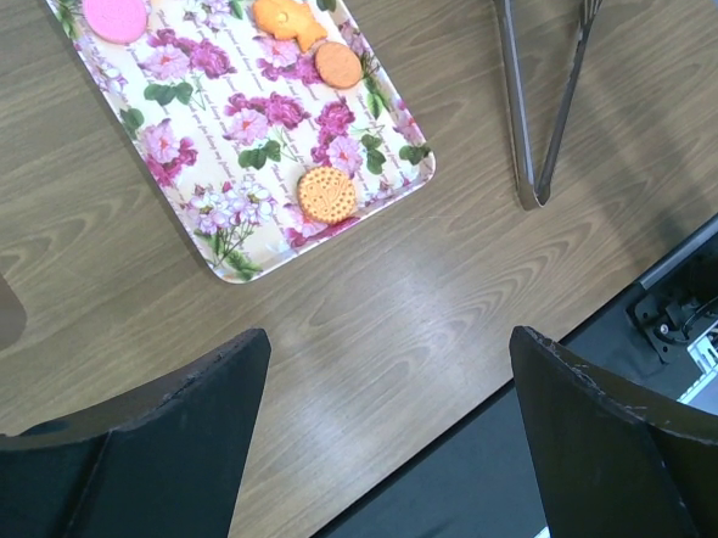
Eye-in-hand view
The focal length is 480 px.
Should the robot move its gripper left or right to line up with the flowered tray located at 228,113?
Left
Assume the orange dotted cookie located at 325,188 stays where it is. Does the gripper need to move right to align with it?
No
